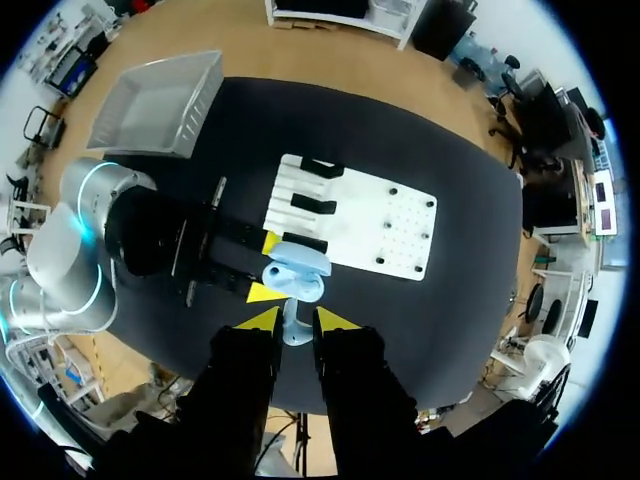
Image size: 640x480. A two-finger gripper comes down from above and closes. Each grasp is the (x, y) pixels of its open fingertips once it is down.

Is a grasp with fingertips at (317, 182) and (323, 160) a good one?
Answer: Yes

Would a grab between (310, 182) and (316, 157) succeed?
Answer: Yes

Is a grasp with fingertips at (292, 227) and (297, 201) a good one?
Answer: No

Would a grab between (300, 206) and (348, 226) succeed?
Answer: No

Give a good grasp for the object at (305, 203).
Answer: [[309, 218], [315, 193]]

